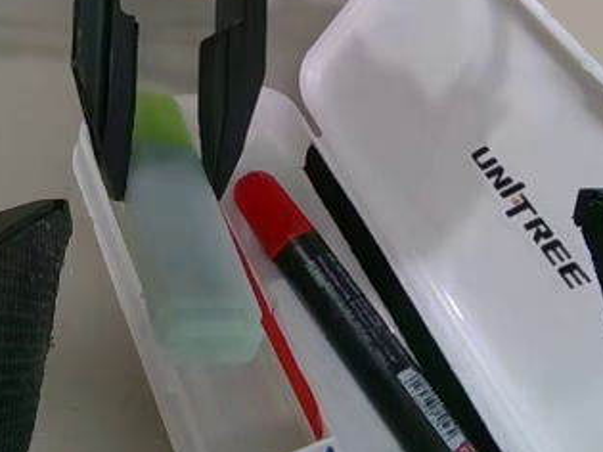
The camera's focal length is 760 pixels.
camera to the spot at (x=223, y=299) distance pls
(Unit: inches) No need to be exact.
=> 8 inches
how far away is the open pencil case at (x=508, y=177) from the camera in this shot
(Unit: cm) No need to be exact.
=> 24 centimetres
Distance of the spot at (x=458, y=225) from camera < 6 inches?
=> No
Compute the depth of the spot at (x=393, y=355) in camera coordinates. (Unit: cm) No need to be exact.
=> 24 centimetres
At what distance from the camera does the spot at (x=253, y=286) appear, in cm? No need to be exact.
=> 25 centimetres
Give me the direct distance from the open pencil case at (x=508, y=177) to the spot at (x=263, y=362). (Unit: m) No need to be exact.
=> 0.10 metres
